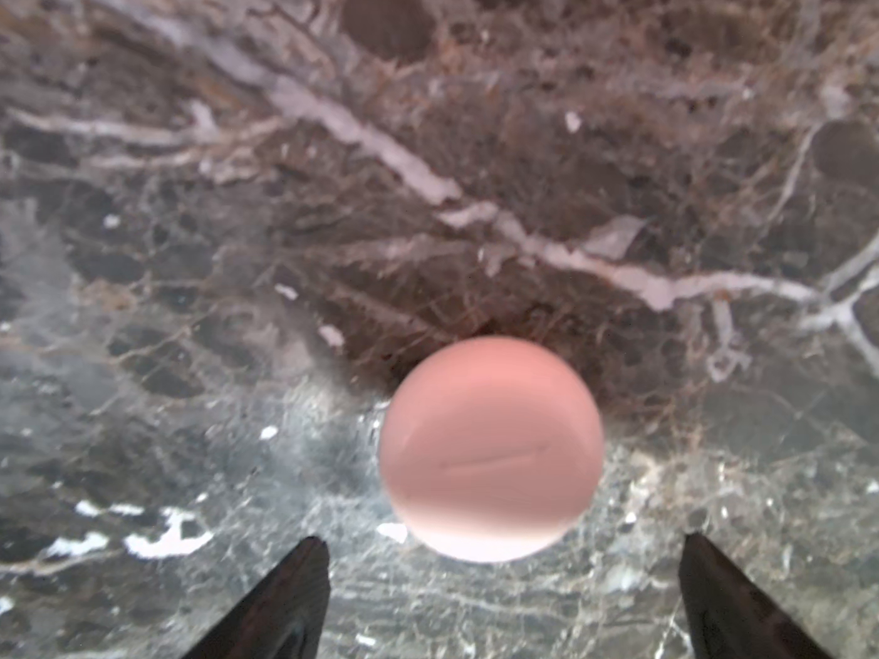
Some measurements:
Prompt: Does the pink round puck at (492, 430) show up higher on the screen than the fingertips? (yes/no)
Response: yes

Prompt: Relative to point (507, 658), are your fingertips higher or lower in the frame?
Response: higher

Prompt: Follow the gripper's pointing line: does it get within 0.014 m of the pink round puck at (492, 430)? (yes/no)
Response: no

